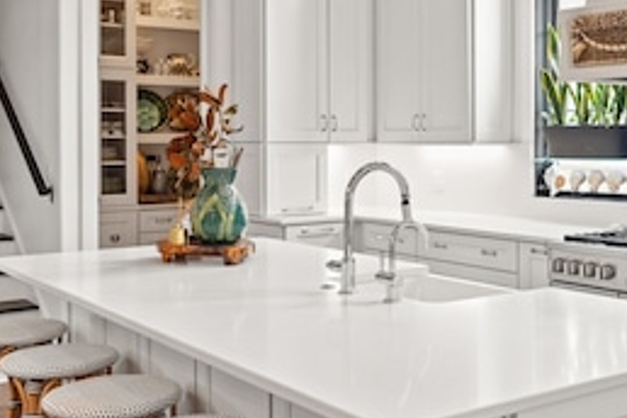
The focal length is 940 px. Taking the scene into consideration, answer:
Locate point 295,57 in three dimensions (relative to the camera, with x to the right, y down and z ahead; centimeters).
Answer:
(-10, -92, 564)

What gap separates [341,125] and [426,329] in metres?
3.65

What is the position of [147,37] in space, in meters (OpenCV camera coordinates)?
(-1.41, -1.47, 8.07)

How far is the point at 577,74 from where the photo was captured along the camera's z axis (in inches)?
164

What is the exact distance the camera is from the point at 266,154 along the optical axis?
18.5ft

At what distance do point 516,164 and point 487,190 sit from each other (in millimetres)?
301

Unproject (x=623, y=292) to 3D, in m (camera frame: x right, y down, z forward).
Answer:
(1.30, 0.35, 3.85)

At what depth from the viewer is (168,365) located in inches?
120

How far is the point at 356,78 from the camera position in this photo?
5.87m

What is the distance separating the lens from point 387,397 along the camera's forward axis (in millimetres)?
1675

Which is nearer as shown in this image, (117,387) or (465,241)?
(117,387)

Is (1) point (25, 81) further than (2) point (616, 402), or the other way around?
(1) point (25, 81)

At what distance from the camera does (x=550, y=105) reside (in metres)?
5.05

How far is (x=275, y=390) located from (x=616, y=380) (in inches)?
26.0

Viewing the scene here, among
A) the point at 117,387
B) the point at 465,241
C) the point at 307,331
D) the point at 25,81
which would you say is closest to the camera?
the point at 307,331

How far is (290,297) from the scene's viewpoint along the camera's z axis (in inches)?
106

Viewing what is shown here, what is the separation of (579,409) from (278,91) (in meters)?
4.00

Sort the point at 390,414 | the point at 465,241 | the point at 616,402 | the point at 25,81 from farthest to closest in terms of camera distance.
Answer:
the point at 25,81 > the point at 465,241 > the point at 616,402 > the point at 390,414

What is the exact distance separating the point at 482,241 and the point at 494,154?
37.5 inches

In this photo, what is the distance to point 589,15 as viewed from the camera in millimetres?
4077

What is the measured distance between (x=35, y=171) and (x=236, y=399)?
3429 mm

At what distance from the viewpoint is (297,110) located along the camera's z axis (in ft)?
18.6

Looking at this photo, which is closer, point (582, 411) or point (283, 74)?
point (582, 411)
